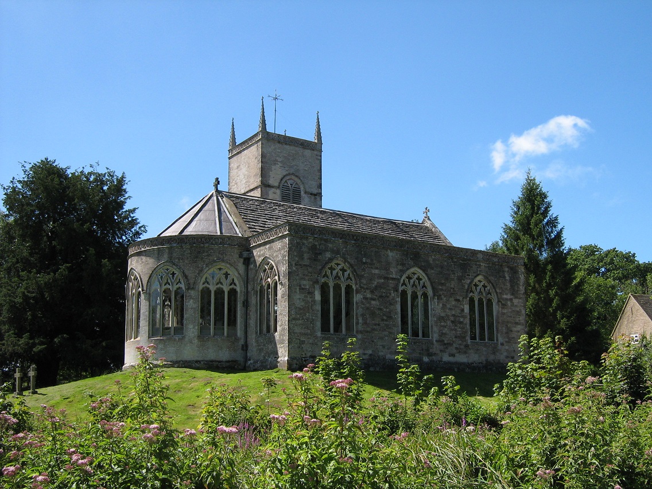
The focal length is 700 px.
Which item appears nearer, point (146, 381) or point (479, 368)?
point (146, 381)

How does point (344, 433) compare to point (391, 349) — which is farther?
point (391, 349)

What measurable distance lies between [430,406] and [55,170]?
1244 inches

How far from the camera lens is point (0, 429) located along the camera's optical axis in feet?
34.7

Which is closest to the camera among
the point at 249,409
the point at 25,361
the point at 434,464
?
the point at 434,464

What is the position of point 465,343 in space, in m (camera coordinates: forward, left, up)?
(31.55, -6.29, -4.47)

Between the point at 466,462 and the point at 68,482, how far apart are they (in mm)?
6034

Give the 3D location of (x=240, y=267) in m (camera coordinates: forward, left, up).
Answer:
(29.25, 3.57, -0.95)

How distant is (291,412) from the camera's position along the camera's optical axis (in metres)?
11.9

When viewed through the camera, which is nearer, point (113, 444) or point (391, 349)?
point (113, 444)

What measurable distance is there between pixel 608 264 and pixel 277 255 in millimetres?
59367

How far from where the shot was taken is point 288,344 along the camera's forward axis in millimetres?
25969

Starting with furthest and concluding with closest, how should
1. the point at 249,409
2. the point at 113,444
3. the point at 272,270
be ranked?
the point at 272,270 > the point at 249,409 > the point at 113,444

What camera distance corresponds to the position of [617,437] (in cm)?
1157

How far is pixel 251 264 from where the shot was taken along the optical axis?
29219mm

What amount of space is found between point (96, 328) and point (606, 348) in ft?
93.6

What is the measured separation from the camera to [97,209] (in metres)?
40.3

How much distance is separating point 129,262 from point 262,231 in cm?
635

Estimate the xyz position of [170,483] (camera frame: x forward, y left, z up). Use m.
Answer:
(8.97, 2.00, -3.07)

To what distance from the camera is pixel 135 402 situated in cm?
1214

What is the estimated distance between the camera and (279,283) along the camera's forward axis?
2703cm

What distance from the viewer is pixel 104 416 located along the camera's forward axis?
1231 centimetres

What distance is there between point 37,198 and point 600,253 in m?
60.7
